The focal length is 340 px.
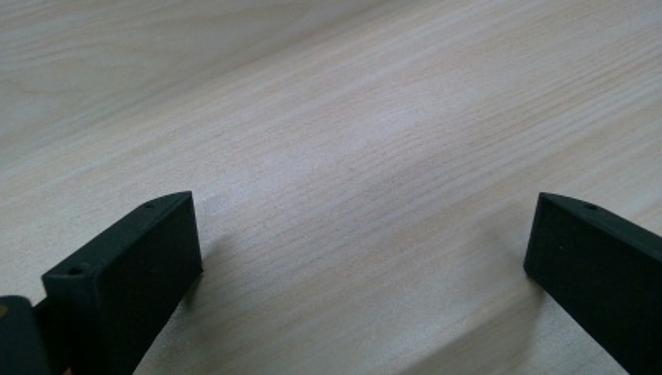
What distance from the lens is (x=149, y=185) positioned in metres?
0.13

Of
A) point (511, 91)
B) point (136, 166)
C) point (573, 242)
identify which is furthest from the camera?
point (511, 91)

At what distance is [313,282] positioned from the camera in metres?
0.12

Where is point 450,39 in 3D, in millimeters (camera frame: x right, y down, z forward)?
(60, -75, 171)

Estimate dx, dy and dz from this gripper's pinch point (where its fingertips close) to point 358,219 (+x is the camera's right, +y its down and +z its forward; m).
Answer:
(0.001, 0.005, 0.016)

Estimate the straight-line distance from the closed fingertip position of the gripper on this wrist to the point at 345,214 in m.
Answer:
0.02

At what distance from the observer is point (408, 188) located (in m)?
0.14

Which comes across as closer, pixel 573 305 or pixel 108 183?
pixel 573 305

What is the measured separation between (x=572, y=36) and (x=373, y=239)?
0.502 feet

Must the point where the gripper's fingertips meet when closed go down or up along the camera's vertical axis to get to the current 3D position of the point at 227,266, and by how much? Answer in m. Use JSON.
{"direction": "down", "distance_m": 0.021}

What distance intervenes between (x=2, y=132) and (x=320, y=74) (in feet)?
0.45

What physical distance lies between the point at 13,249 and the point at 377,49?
0.17m

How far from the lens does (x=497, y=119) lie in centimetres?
15.0

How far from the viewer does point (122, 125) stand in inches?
5.68

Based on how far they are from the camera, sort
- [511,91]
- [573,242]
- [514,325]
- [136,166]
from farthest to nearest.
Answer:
[511,91], [136,166], [514,325], [573,242]

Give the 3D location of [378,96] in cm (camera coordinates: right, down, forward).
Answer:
(2.2, -4.2, 15.5)

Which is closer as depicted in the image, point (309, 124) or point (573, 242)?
point (573, 242)

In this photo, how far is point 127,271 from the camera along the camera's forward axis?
65 millimetres

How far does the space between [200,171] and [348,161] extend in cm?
6.0

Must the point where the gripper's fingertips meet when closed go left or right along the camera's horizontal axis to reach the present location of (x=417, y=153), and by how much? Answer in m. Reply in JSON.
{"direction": "right", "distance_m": 0.027}

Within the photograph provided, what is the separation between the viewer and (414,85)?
0.517 ft

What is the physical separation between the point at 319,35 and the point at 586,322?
15.6cm

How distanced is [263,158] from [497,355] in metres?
0.11

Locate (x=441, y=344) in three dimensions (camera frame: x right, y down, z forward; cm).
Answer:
(3.6, 5.2, 11.2)

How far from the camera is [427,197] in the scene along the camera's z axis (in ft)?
0.44

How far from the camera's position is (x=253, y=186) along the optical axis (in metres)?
0.13

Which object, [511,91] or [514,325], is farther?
[511,91]
